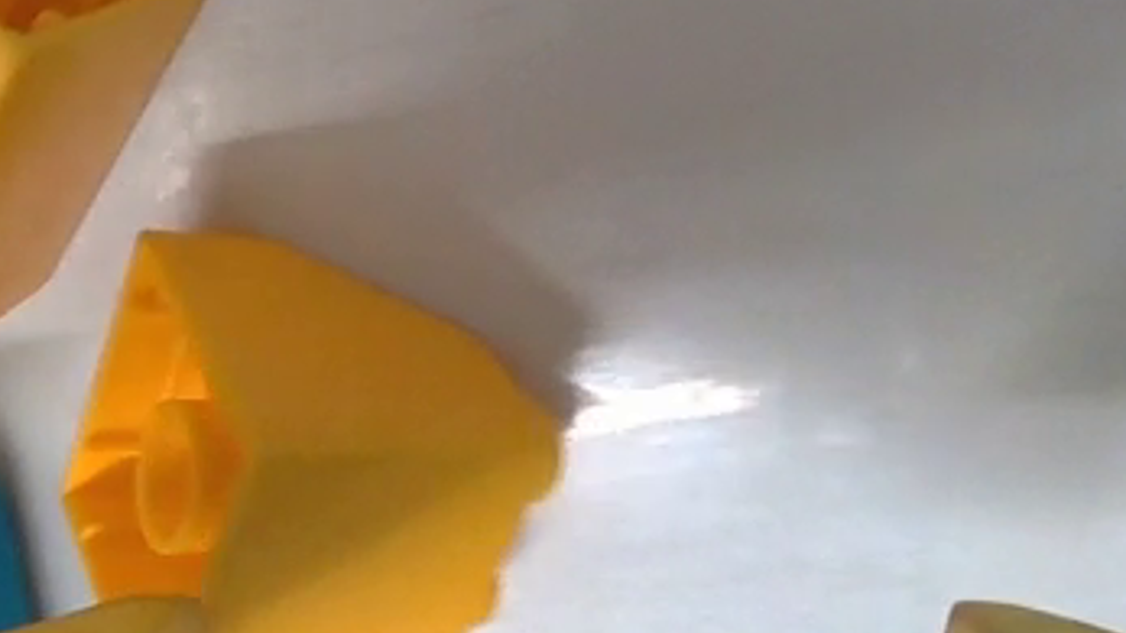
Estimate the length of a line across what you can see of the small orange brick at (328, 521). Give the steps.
Physical size ≈ 4.2 cm
Edge pixels: (89, 408), (493, 600)
Size in pixels = √((493 − 89)² + (600 − 408)²) = 447 px
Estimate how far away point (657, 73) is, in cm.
11.1
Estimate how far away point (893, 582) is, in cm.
12.3
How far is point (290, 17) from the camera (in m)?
0.115
